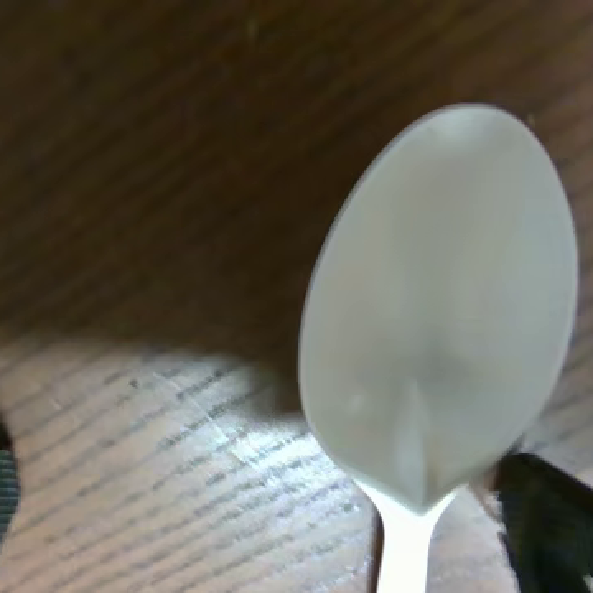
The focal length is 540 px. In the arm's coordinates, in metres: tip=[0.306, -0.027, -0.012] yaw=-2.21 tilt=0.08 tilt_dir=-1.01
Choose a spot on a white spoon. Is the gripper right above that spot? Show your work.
White spoon: at (443, 295)
Going straight down, the gripper lands at: (252, 479)
Offset right in the picture: about 0.029 m
Offset up in the picture: about 0.036 m
Picture right, in the arm's axes = (cos(yaw), sin(yaw)) = (cos(-2.21), sin(-2.21)) = (-0.597, -0.803)
Picture up, in the arm's axes = (-sin(yaw), cos(yaw)) = (0.803, -0.597)
Move = offset right * picture right + offset up * picture up = 0.029 * (-0.597, -0.803) + 0.036 * (0.803, -0.597) = (0.012, -0.045) m
Goal = tip + move = (0.306, -0.027) + (0.012, -0.045) = (0.318, -0.072) m
Distance to move = sqrt(0.012^2 + (-0.045)^2) = 0.047 m
Lined up (within 0.02 m)? 0.047 >= 0.02, so no
